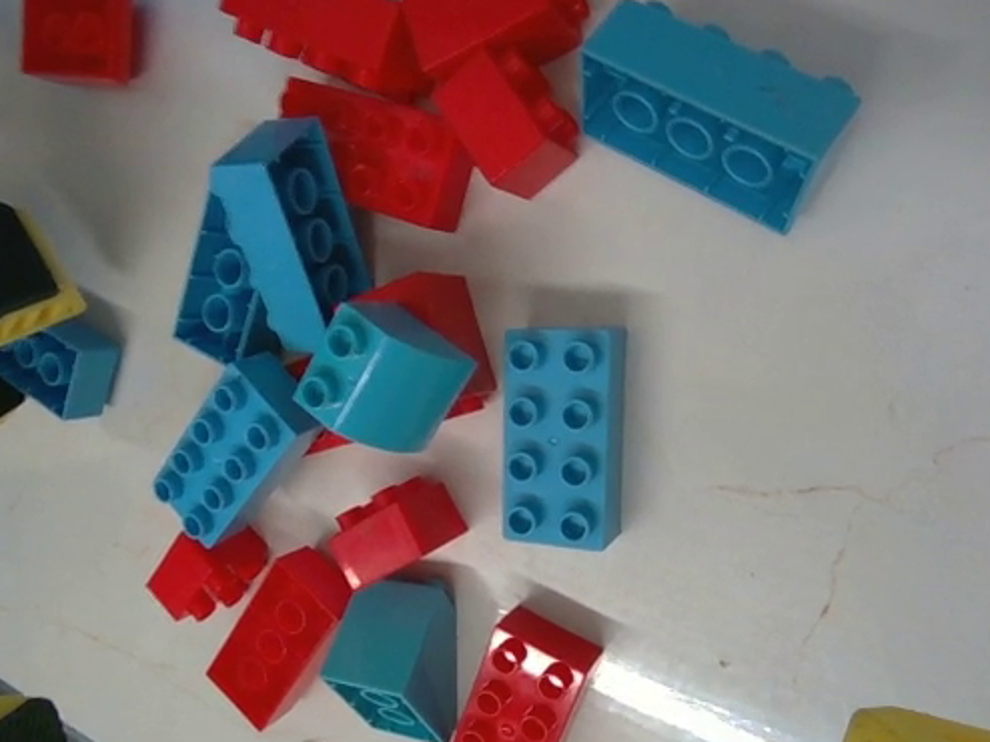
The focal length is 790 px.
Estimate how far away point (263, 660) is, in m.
0.288
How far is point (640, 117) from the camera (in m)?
0.204
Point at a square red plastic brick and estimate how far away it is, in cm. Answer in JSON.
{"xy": [77, 23], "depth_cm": 28.4}
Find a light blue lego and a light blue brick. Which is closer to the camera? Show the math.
Light blue lego: at (710, 113), depth ≈ 18.1 cm
Light blue brick: at (389, 664), depth ≈ 24.9 cm
Comparison: 18.1 < 24.9
Closer: light blue lego
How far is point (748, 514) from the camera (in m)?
0.225
